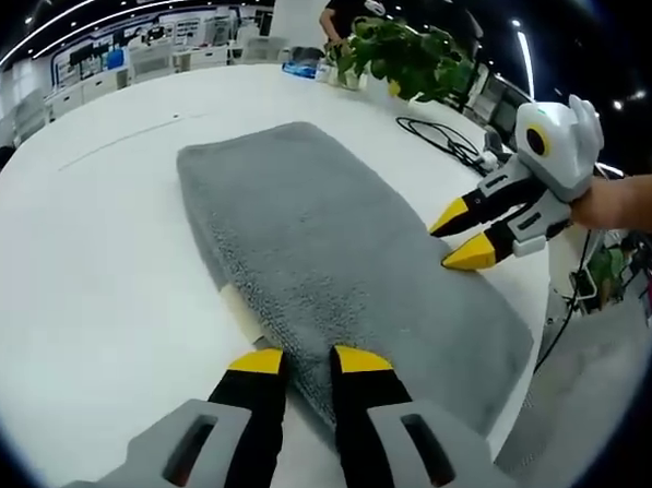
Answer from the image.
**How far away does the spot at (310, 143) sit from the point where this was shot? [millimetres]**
249 millimetres

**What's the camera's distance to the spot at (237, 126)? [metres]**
0.293 metres

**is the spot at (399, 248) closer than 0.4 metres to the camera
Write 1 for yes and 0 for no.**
1

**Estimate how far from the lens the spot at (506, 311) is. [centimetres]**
16.5 centimetres

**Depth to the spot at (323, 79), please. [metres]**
0.610 metres

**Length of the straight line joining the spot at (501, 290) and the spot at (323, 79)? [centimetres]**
73.9 centimetres

